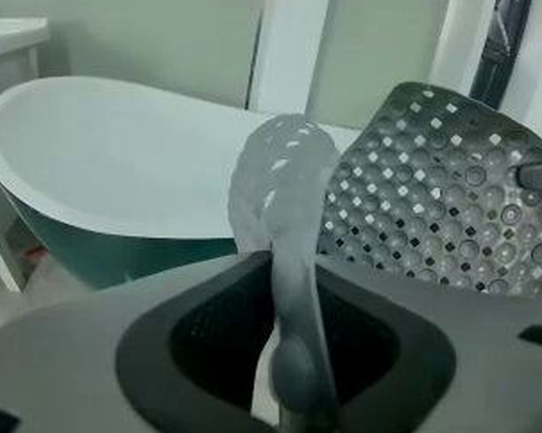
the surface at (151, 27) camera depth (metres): 0.83
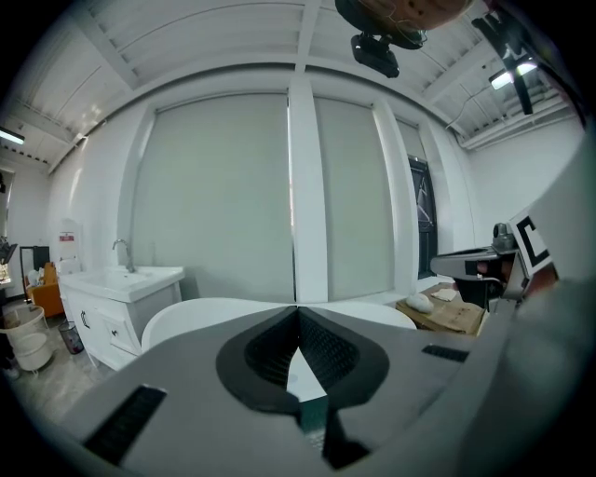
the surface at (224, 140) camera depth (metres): 1.01
